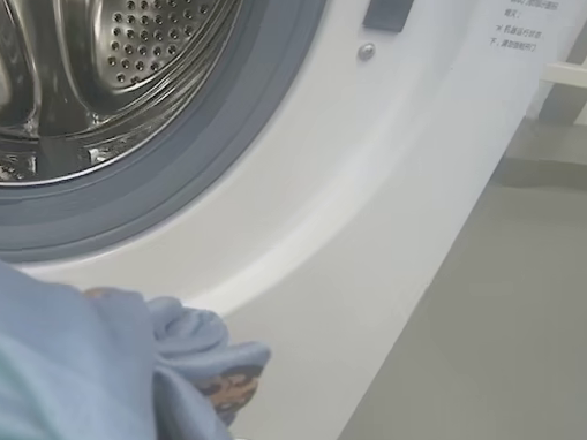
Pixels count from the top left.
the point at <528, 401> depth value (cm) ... 81.9
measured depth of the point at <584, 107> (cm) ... 174.9
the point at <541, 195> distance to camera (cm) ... 145.4
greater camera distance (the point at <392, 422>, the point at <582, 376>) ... point at <582, 376>
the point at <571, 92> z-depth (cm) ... 169.5
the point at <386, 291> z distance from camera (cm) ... 40.9
